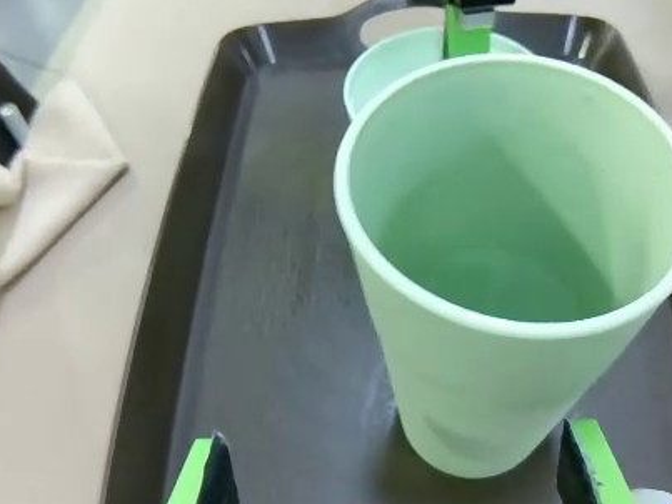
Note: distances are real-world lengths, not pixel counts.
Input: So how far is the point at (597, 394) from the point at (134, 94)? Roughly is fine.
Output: 15 inches
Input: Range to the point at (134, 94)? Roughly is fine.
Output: 17 inches
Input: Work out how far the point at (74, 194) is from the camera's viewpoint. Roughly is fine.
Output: 15 inches
